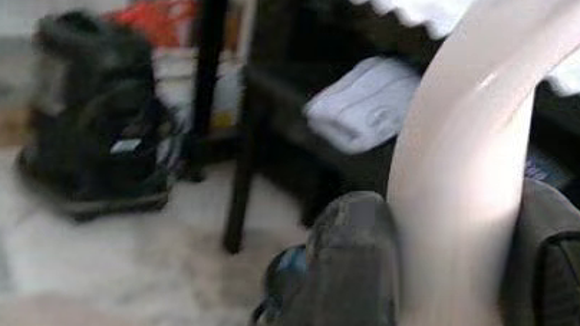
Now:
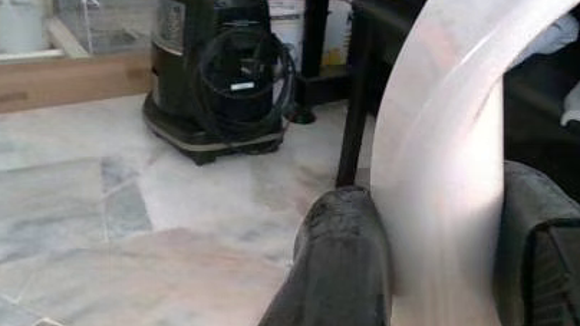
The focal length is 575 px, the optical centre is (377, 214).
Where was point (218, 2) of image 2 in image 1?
[102, 62]
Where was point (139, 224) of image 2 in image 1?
[2, 288]
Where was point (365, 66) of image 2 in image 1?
[254, 130]
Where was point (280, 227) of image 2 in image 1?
[163, 290]
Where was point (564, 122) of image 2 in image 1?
hidden
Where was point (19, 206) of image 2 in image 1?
out of view
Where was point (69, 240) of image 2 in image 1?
out of view
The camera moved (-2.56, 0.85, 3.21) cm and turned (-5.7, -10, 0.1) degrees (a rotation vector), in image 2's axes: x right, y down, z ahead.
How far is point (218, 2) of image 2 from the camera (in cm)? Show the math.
Same point in image 1: (102, 62)
Lens distortion: small
Without the rotation = (102, 62) rotated by (5.7, 10, -0.1) degrees = (210, 11)
Disparity in y = 11 - 2 = 9 px, too small to triangulate
Depth by eye: about 118.7 cm
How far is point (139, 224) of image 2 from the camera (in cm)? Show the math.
Same point in image 1: (2, 288)
Lens distortion: small
Without the rotation = (2, 288) rotated by (5.7, 10, -0.1) degrees = (134, 227)
Disparity in x = 134 - 139 = -5 px, too small to triangulate
Depth by eye: about 114.6 cm
